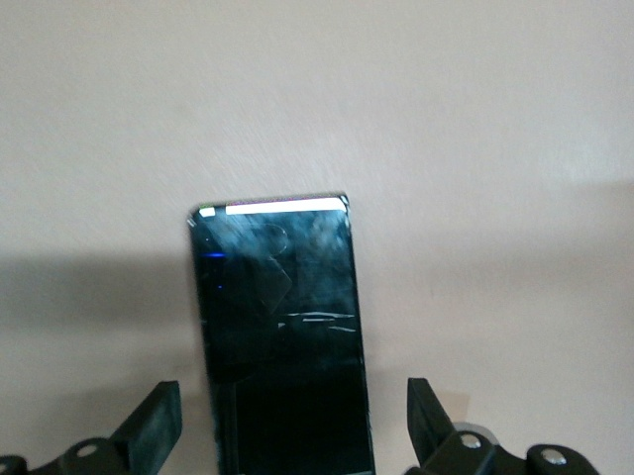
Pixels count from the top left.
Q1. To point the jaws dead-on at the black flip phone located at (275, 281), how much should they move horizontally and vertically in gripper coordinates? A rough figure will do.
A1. 1 cm left; 4 cm up.

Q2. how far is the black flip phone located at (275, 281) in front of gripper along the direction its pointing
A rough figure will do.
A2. ~2 cm.

